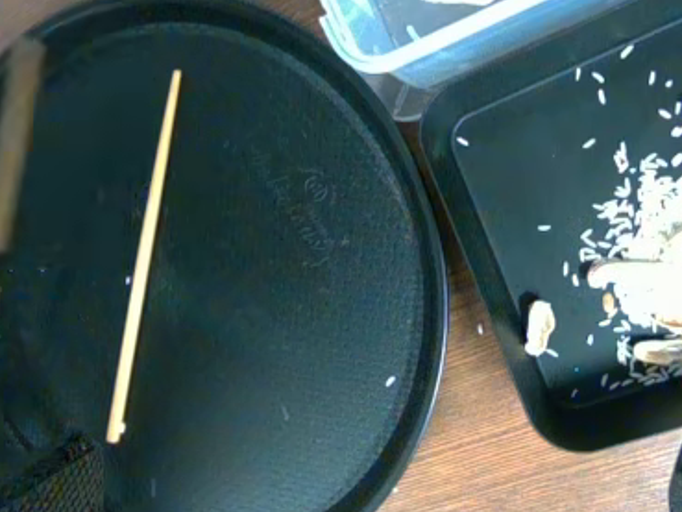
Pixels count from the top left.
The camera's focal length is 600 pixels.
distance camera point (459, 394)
The z-distance from the camera to point (459, 394) is 335 millimetres.

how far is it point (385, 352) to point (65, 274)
The real-world distance between point (385, 352) and point (65, 274) is approximately 223 millimetres.

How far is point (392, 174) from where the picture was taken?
The range from the camera to point (392, 174) is 326 millimetres.

